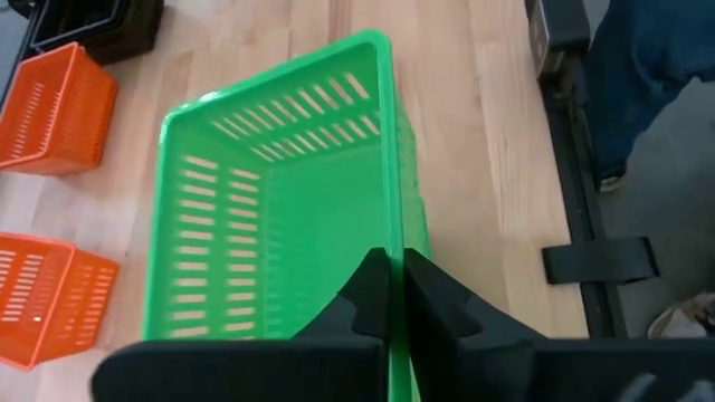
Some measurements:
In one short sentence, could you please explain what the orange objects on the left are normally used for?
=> They are normally used for holding and organising small items.
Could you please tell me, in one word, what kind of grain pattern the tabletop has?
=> Wood
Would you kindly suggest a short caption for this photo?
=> Robot gripper holding a green basket
Could you check if the green basket at (279,212) is closer to the camera than 90 mm? (Y/N)
=> N
